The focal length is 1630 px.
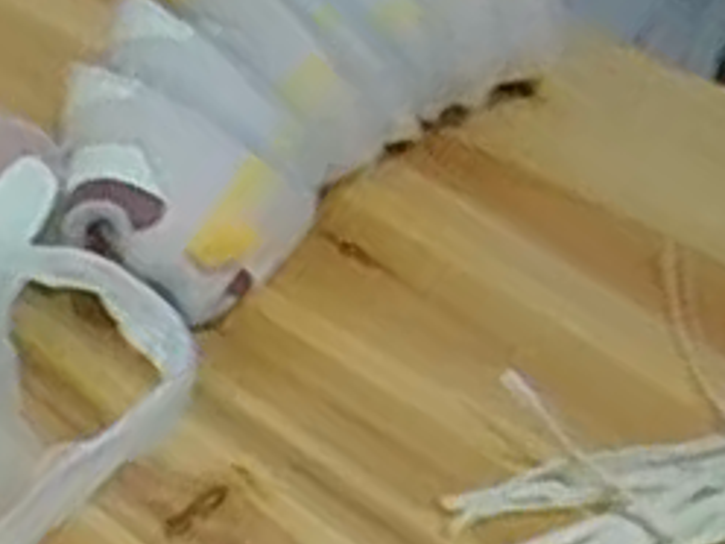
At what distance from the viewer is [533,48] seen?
745mm

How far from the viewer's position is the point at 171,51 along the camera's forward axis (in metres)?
0.606

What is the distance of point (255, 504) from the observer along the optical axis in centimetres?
56.2

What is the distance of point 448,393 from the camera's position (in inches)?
24.24

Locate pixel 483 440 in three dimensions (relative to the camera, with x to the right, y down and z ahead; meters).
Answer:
(0.042, 0.060, 0.602)

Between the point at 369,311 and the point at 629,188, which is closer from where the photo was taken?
the point at 369,311

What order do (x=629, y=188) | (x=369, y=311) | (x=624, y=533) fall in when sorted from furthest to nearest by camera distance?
1. (x=629, y=188)
2. (x=369, y=311)
3. (x=624, y=533)

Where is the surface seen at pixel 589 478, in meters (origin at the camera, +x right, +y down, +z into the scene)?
(0.075, 0.070, 0.575)

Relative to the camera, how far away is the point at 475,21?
701 mm

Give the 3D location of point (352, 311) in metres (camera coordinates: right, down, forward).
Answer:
(-0.005, 0.015, 0.652)

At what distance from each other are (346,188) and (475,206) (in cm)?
5.9

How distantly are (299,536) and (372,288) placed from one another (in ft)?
0.455

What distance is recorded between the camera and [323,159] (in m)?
0.669

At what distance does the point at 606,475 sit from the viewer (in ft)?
1.890

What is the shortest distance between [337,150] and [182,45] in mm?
93

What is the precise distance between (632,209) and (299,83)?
0.176 metres

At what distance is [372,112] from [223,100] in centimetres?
8.8

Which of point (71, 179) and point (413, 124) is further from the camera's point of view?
point (413, 124)

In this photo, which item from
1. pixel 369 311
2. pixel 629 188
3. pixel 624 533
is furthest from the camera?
pixel 629 188

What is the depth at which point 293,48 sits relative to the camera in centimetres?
63.4

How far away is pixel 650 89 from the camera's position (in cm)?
76.8

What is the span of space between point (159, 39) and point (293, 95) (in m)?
0.055

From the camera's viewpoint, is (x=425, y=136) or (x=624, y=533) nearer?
(x=624, y=533)
